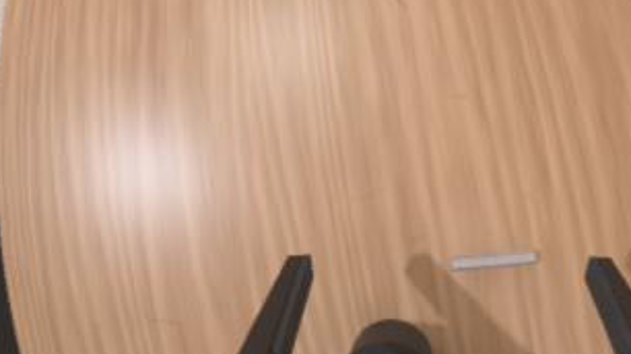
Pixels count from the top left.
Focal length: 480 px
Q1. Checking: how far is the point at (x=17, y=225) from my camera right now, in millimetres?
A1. Maybe 240 millimetres.

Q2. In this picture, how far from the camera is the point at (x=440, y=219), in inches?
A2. 7.6 inches or so.

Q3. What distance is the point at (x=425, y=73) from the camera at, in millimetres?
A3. It's roughly 198 millimetres from the lens.

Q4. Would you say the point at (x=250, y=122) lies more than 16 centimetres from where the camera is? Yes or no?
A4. Yes.

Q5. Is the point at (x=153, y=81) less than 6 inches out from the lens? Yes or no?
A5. No.

